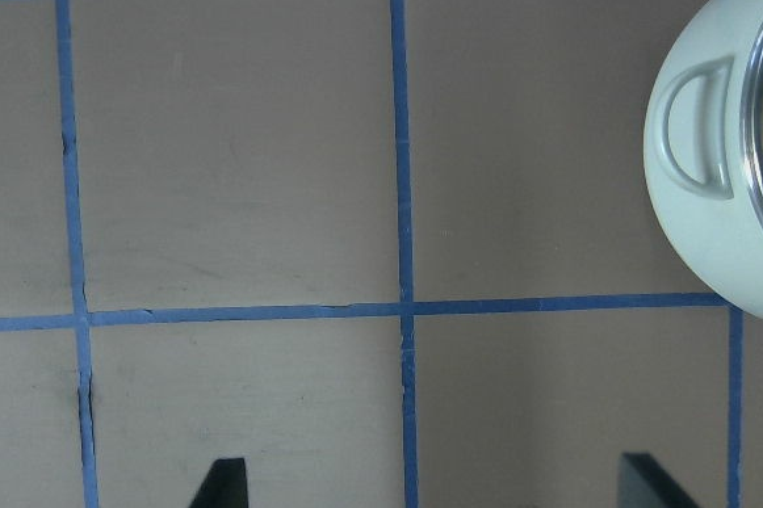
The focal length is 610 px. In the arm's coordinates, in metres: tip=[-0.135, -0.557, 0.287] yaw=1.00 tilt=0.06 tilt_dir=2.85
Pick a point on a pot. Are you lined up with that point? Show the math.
Pot: pixel (722, 105)
Where the gripper would land: (404, 311)
Offset right in the picture ≈ 0.164 m
Offset up in the picture ≈ 0.123 m
Picture right, in the arm's axes = (cos(yaw), sin(yaw)) = (cos(1.00), sin(1.00)) = (0.540, 0.841)
Picture up, in the arm's axes = (-sin(yaw), cos(yaw)) = (-0.841, 0.540)
Move = offset right × picture right + offset up × picture up = 0.164 × (0.540, 0.841) + 0.123 × (-0.841, 0.540) = (-0.015, 0.204) m
Target = tip + move = (-0.135, -0.557) + (-0.015, 0.204) = (-0.150, -0.353) m
Length of the move = √((-0.015)² + 0.204²) = 0.205 m
Lined up (within 0.02 m)? 0.205 ≥ 0.02, so no
